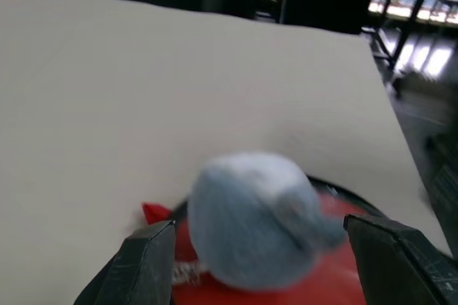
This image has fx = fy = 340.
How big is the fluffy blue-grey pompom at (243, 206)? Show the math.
Real size ≈ 6.8 cm
Edge pixels: (209, 163), (300, 278)
Size in pixels = √((300 − 209)² + (278 − 163)²) = 147 px
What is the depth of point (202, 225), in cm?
15.4
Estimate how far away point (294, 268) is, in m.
0.148
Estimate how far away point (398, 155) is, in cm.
31.7
